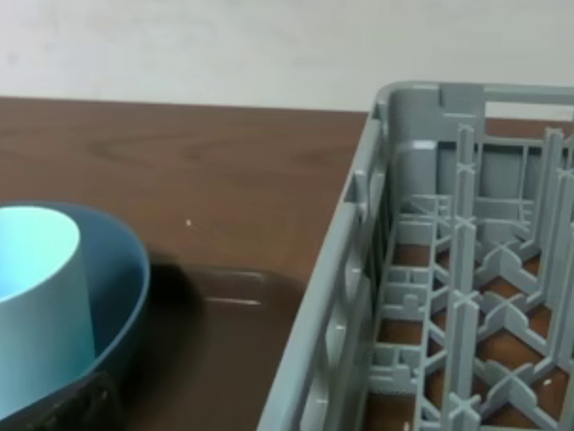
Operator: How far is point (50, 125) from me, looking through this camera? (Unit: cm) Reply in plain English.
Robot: Point (50, 125) is at a depth of 63.4 cm.
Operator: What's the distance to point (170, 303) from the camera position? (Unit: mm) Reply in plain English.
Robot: The range from the camera to point (170, 303) is 388 mm.
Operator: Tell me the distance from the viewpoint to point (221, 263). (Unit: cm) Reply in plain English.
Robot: The z-distance from the camera to point (221, 263) is 41.8 cm.
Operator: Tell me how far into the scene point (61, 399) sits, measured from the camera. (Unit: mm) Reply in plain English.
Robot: The camera is separated from point (61, 399) by 96 mm.
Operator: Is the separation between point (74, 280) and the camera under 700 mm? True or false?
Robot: True
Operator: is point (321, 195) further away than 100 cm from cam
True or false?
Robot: False
